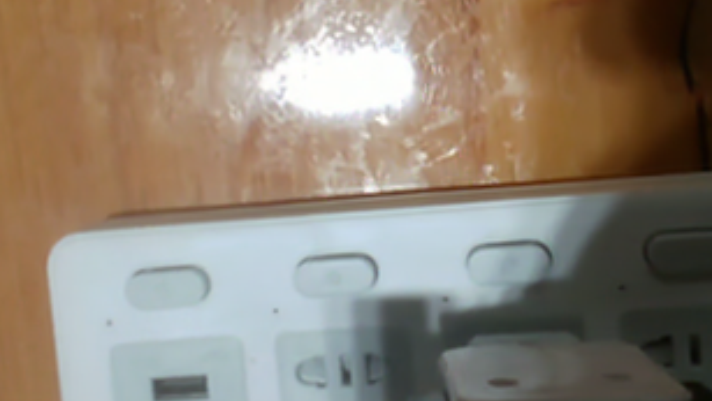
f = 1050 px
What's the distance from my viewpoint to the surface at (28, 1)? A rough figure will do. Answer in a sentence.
Relative to the camera, the surface at (28, 1) sits at a depth of 29 cm.
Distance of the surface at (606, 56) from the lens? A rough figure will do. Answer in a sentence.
The depth of the surface at (606, 56) is 28 cm.
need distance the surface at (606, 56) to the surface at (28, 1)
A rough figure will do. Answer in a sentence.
The direct distance between the surface at (606, 56) and the surface at (28, 1) works out to 16 cm.
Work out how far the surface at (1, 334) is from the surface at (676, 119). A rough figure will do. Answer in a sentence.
The estimated distance from the surface at (676, 119) to the surface at (1, 334) is 20 cm.
